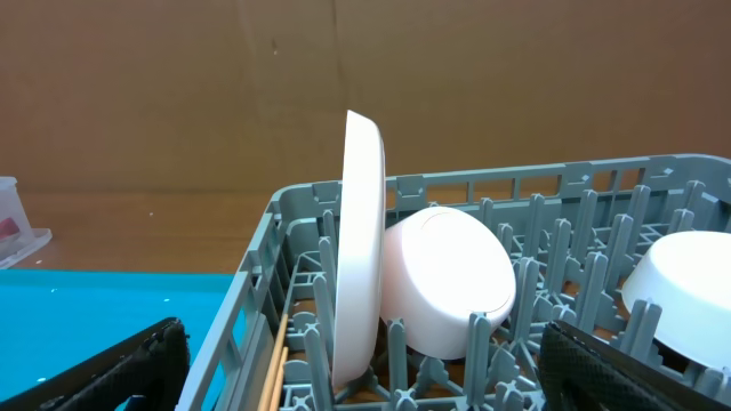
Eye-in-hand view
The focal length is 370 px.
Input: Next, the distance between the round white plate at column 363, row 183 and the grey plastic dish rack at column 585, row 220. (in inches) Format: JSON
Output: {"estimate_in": 12.5}
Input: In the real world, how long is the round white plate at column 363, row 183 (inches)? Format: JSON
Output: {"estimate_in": 5.7}
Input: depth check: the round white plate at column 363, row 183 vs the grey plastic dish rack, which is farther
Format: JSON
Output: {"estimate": "grey plastic dish rack"}
